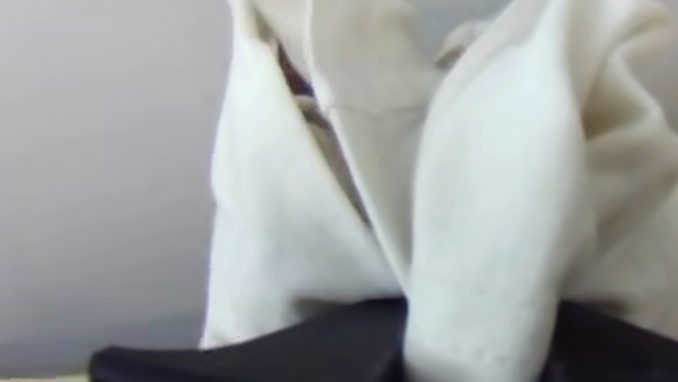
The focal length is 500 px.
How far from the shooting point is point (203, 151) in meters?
0.412

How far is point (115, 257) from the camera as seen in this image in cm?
51.3

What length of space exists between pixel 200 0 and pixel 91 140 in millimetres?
177

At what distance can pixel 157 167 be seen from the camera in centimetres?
42.7

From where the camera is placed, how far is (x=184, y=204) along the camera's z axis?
0.454 metres

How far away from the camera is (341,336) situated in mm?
70

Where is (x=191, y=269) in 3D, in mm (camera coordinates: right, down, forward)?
(-162, 83, 513)

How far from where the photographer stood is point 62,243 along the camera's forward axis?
507 mm

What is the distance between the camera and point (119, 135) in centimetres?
40.7

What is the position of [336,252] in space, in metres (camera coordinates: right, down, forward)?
(-0.001, 0.011, 0.093)

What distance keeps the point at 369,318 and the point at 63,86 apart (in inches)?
15.81

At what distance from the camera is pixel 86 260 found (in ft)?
1.713

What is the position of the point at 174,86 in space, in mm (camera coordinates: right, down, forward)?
(-134, -79, 374)

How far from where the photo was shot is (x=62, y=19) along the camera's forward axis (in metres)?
0.336
